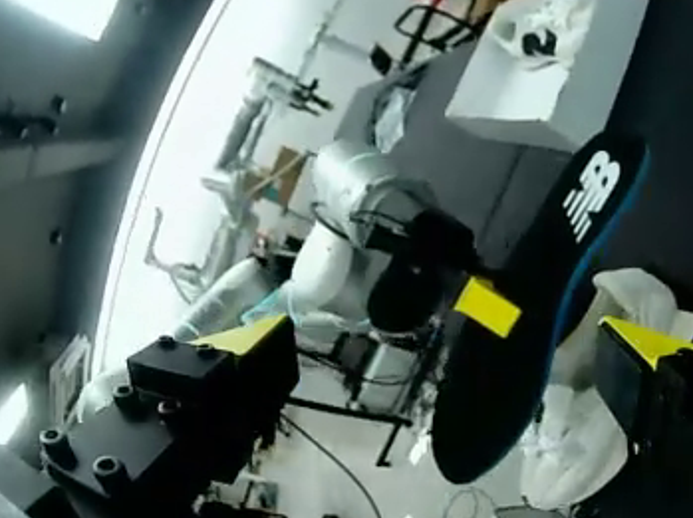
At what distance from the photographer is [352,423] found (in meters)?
2.890

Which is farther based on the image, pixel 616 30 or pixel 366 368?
pixel 366 368

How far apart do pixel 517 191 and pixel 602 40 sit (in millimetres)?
299

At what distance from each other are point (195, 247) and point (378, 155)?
505.9 centimetres

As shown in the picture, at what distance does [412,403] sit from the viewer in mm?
2231

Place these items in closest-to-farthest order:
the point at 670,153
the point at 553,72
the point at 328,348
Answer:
1. the point at 670,153
2. the point at 553,72
3. the point at 328,348

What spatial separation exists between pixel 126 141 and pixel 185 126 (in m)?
0.832

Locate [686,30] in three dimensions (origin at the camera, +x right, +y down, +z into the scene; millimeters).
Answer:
(445, -294, 361)

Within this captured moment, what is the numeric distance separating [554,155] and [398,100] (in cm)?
102.1

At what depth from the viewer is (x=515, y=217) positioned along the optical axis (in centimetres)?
65.9

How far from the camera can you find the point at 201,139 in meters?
4.729

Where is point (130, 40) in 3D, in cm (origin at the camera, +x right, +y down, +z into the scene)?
(-279.4, -237.5, 412.2)

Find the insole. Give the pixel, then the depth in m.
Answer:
(535, 286), 0.238 m

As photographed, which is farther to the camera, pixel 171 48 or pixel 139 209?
pixel 139 209

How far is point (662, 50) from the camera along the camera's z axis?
15.82 inches

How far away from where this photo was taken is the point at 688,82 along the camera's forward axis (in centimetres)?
35.6

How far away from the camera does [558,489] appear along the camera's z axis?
13.80 inches

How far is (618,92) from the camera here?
0.479 meters
